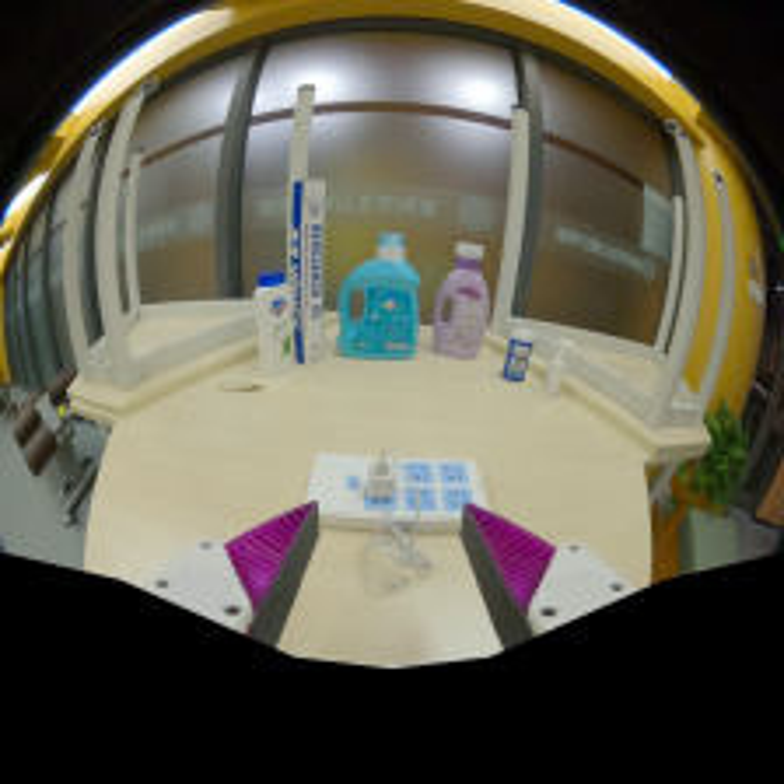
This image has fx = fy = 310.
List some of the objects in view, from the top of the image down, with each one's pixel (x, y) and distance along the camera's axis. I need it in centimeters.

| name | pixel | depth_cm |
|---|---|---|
| small white bottle | [274, 327] | 55.6 |
| teal detergent bottle | [390, 330] | 65.7 |
| purple detergent bottle | [467, 330] | 69.1 |
| small white bottle | [558, 369] | 56.4 |
| white charger plug | [383, 477] | 29.9 |
| white power strip | [341, 495] | 31.9 |
| white cable | [390, 540] | 30.2 |

